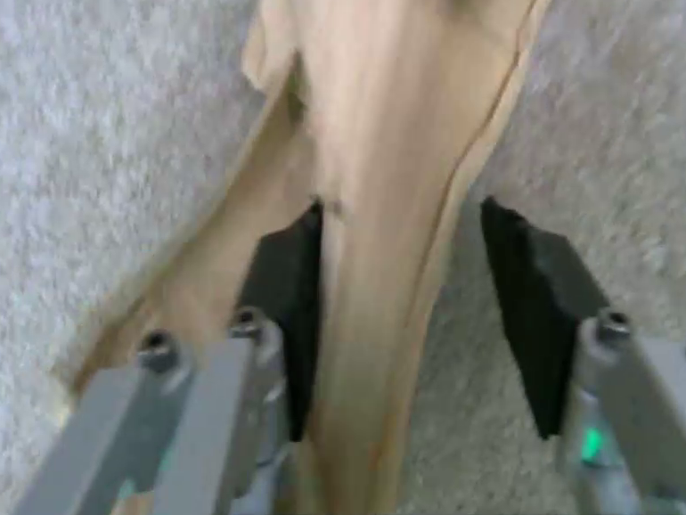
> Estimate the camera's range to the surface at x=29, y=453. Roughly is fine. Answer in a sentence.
That's 15 centimetres.
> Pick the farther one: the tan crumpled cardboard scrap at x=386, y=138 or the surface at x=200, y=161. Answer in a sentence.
The surface at x=200, y=161 is farther.
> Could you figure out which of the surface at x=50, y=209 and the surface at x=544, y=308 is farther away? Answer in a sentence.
The surface at x=50, y=209 is farther.
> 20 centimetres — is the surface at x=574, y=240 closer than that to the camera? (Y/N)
Y.
